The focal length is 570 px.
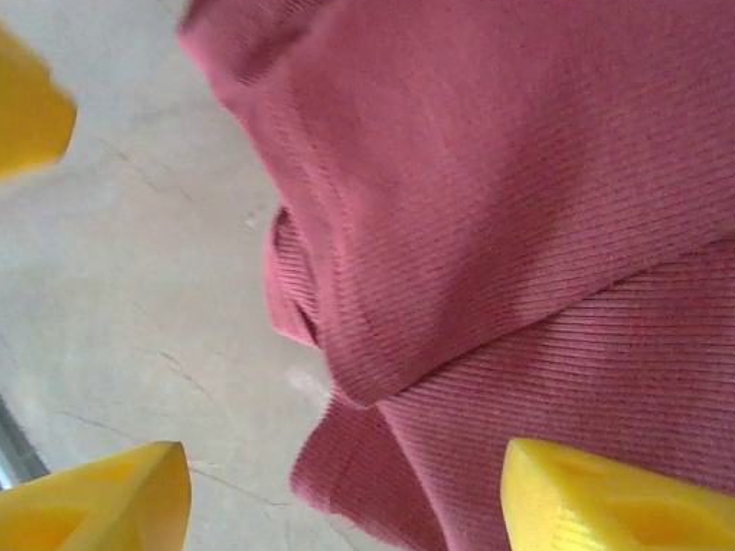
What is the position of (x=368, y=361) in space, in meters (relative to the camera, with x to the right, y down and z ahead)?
(0.000, 0.019, 0.128)

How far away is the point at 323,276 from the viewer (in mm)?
134

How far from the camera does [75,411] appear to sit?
0.858 feet

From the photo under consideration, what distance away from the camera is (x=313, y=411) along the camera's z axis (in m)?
0.20

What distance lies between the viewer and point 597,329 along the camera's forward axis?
117 millimetres

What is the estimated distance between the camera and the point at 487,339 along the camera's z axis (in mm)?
125

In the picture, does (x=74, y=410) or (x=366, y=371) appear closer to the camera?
(x=366, y=371)

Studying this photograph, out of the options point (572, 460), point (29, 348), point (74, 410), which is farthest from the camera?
point (29, 348)

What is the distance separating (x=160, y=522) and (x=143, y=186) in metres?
0.20

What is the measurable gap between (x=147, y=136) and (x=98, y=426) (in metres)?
0.13

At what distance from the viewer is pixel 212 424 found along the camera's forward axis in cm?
21.8

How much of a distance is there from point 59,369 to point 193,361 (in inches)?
3.72

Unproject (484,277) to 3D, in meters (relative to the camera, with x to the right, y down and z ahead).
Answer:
(0.024, 0.000, 0.117)

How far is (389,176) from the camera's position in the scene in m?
0.12

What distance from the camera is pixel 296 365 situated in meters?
0.20

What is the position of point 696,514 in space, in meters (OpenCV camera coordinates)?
(0.039, 0.028, 0.070)

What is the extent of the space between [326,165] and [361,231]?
19 millimetres

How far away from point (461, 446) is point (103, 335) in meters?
0.19

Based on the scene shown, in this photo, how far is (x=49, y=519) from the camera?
70 millimetres

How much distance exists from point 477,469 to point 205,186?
15.9 centimetres

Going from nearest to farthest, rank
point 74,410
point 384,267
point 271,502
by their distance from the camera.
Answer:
point 384,267 < point 271,502 < point 74,410

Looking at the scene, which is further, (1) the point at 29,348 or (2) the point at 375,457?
(1) the point at 29,348

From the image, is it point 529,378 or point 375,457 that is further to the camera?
point 375,457
